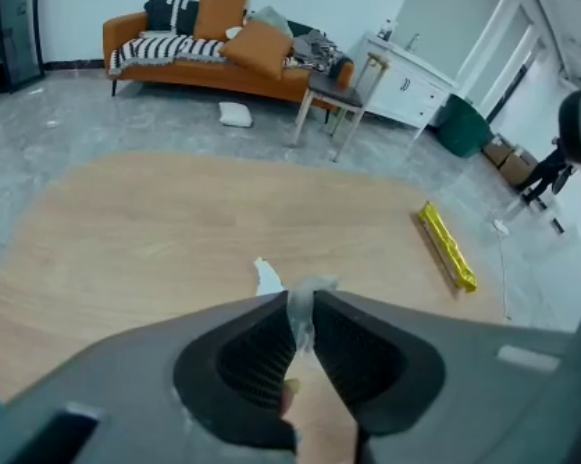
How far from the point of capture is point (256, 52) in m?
0.964

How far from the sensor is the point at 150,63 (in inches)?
34.79

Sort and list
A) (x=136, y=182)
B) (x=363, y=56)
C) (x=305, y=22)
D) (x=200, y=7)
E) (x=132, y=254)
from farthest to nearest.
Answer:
(x=363, y=56), (x=305, y=22), (x=200, y=7), (x=136, y=182), (x=132, y=254)

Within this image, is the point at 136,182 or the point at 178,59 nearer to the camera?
the point at 136,182

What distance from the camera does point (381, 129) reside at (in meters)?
1.895

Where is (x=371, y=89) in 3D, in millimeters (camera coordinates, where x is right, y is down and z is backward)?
(436, -745, -899)

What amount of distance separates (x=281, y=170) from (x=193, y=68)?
1.171m

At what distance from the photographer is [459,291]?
38.0cm

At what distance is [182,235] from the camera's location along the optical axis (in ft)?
0.963

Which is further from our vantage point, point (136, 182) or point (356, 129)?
point (356, 129)

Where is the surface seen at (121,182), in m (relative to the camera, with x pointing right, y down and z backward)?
(-0.290, -0.070, -0.300)

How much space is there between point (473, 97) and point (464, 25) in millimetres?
1358

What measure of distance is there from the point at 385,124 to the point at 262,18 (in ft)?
5.579

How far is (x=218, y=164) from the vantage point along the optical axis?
0.388 meters

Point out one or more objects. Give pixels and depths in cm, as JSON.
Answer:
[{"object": "orange sofa", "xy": [206, 78], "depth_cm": 105.9}]

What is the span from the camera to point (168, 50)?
2.888 ft

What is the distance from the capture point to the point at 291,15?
118.5cm

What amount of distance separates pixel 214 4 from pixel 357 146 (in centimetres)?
157.9
